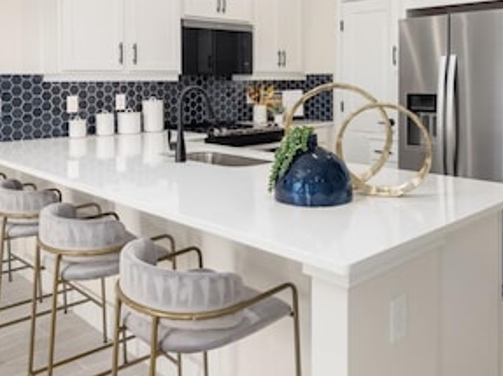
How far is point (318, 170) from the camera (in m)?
1.850
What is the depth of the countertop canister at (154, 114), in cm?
420.9
